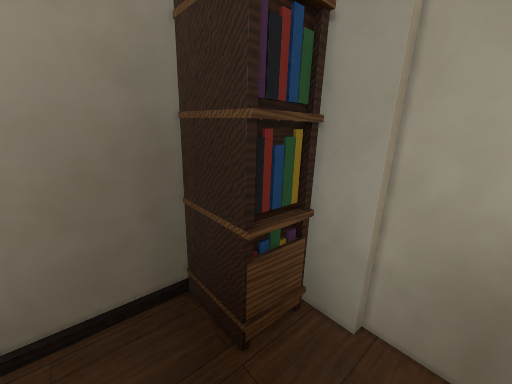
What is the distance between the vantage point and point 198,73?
3.953 feet

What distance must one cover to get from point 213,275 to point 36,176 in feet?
3.356

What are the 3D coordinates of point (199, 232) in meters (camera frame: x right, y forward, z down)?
(-0.357, 1.489, 0.256)

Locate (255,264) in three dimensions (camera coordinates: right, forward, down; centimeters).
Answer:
(-0.3, 122.7, 37.7)

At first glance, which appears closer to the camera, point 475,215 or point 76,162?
point 475,215

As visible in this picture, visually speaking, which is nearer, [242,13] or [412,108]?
[242,13]

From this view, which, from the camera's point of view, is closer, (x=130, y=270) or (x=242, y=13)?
(x=242, y=13)

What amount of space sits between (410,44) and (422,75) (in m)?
0.147

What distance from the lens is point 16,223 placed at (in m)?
1.102

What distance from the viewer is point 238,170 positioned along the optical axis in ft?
3.541

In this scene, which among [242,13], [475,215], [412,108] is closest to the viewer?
[242,13]

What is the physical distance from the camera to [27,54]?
39.61 inches

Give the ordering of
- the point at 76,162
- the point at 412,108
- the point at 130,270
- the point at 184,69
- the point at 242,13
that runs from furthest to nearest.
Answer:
the point at 130,270
the point at 184,69
the point at 76,162
the point at 412,108
the point at 242,13

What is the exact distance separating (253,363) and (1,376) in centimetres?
123.6

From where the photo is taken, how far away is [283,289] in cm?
145.6

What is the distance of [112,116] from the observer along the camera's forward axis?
125.7 cm

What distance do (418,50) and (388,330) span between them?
149.4 cm

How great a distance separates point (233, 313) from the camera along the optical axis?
1324mm

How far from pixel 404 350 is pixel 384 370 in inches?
7.61

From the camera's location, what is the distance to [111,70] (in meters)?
1.210

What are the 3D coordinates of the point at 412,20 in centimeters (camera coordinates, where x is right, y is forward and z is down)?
(67.2, 101.2, -73.6)

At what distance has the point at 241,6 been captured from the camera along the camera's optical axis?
0.901 m

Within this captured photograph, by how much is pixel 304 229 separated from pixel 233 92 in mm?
890
